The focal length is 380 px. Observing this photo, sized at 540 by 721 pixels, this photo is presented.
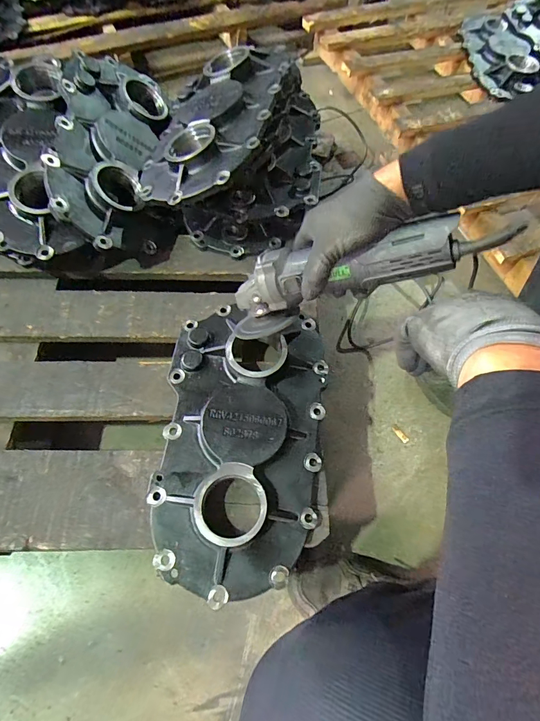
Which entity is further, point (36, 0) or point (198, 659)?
point (36, 0)

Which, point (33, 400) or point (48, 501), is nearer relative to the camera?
point (48, 501)

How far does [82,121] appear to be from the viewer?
1.976 ft

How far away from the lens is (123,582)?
0.568 metres

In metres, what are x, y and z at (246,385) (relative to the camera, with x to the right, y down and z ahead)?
(-0.032, 0.035, 0.524)

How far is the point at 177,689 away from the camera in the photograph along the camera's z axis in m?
0.521

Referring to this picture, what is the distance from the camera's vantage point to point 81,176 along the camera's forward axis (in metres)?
0.575

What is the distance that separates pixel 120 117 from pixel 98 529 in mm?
635

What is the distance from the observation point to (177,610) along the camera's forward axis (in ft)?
1.821

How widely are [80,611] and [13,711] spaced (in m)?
0.127

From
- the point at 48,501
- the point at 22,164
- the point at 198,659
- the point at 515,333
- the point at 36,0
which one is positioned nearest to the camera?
the point at 515,333

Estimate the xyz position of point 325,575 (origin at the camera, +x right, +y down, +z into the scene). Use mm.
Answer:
(79, 303, 538)

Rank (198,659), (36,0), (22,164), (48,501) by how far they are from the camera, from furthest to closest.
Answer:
(36,0), (22,164), (198,659), (48,501)

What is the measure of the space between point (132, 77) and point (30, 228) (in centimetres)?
34.3

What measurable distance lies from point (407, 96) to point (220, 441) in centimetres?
97.1

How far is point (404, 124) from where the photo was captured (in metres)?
0.896

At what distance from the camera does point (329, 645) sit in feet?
0.633

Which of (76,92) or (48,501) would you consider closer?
(48,501)

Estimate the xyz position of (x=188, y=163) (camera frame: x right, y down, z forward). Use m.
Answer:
(-0.120, -0.290, 0.559)

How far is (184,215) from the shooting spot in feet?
2.200

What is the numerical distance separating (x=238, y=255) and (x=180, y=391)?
26.2 centimetres

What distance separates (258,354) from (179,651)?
0.438 meters

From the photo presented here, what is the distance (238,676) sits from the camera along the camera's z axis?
1.730 feet
